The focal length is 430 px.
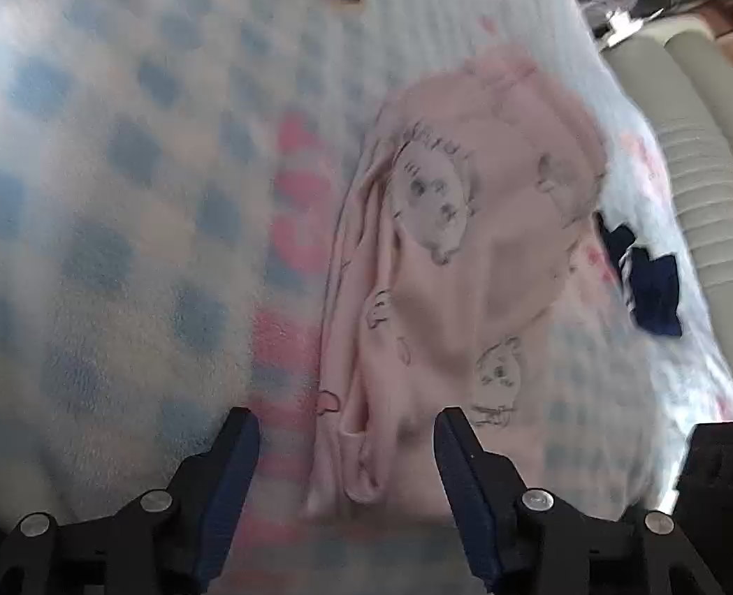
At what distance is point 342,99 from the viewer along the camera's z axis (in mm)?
175

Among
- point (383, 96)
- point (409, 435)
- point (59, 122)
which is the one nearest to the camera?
point (59, 122)

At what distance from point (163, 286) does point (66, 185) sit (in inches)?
1.35

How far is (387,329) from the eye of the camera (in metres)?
0.139

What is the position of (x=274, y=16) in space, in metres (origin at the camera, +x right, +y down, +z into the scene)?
(-0.039, -0.125, 0.158)

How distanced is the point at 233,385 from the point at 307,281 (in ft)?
0.139

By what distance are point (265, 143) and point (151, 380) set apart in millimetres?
84

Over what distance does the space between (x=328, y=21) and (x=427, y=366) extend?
0.179 metres

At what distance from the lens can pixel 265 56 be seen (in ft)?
0.473

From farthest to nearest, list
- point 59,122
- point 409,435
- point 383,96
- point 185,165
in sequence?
point 383,96, point 409,435, point 185,165, point 59,122

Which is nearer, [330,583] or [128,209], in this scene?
[128,209]

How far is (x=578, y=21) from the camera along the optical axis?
875 mm

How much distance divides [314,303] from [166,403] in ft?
0.185

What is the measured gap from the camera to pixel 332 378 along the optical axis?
12.8 centimetres

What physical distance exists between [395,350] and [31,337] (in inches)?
4.11

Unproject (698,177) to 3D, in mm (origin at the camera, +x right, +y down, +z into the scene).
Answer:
(861, -313, 836)

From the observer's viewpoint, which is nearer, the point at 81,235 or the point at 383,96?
the point at 81,235

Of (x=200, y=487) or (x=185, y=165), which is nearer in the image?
(x=200, y=487)

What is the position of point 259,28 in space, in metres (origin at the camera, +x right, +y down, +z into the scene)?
(-0.042, -0.110, 0.147)

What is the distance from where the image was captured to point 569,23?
818 millimetres

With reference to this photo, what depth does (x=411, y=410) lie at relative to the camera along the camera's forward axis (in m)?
0.135

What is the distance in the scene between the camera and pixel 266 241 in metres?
0.124

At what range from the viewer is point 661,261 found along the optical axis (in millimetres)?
525
